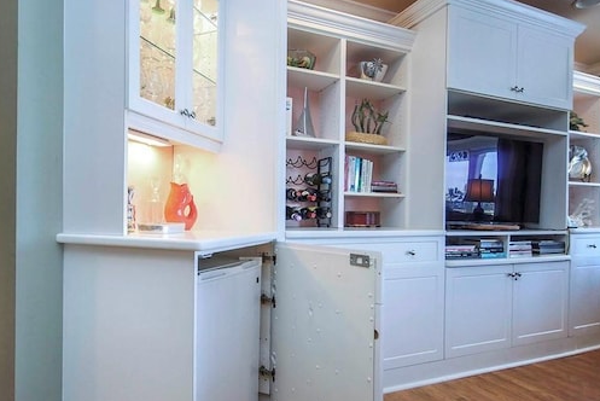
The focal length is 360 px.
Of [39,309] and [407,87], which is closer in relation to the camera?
[39,309]

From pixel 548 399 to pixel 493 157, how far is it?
5.18 feet

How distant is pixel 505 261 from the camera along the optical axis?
2511mm

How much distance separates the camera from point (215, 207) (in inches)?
78.0

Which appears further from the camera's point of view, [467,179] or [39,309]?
[467,179]

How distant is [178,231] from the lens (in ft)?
5.13

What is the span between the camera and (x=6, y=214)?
1.25 metres

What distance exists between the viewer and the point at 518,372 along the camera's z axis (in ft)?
8.03

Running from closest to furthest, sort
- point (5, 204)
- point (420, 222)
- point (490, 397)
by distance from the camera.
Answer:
point (5, 204), point (490, 397), point (420, 222)

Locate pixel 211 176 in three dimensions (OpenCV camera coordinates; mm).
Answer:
(-501, -130, 2003)

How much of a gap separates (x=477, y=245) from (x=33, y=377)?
2.57m

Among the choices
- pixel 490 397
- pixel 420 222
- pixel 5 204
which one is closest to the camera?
pixel 5 204

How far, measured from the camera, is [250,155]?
1.92m

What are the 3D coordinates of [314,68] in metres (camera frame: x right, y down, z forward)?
(0.09, -0.91, 2.54)

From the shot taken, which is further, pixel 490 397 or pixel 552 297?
pixel 552 297

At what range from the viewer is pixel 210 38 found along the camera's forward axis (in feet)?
6.25

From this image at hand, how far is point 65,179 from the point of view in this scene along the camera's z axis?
1.39 m

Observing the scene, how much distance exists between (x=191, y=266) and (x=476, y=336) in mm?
2047

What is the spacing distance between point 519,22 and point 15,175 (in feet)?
10.2

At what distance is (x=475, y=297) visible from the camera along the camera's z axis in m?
2.40

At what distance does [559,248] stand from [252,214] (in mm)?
2422

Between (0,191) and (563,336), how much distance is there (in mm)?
3589

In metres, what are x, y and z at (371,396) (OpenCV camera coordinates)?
(0.26, 0.73, 1.31)
